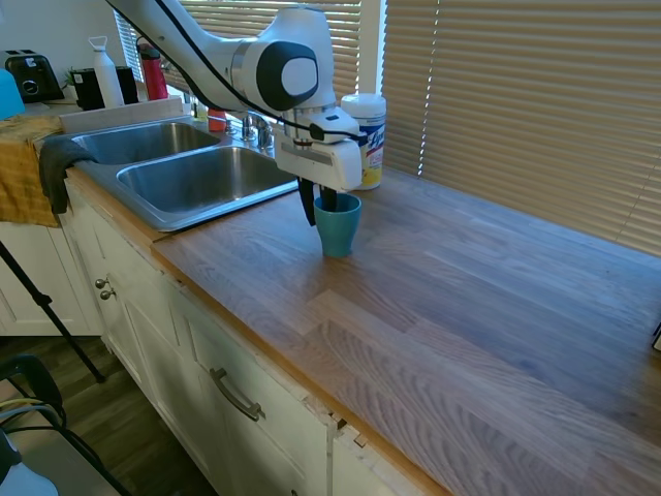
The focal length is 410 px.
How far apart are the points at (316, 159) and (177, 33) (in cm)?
25.4
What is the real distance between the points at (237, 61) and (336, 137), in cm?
16.5
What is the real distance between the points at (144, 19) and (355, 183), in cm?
33.9
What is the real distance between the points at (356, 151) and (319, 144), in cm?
5.7
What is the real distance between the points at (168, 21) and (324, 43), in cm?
20.4
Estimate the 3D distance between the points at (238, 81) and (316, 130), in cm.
13.0
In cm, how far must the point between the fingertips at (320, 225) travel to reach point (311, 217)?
2.5
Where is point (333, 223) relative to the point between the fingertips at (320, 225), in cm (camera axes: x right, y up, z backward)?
2.2, 0.2, 2.6
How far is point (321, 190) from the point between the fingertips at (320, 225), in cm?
8.4
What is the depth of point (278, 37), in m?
0.516
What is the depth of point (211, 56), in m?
0.547
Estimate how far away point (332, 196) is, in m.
0.684
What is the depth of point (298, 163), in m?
0.696
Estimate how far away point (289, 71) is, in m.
0.519
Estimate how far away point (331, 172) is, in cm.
63.3
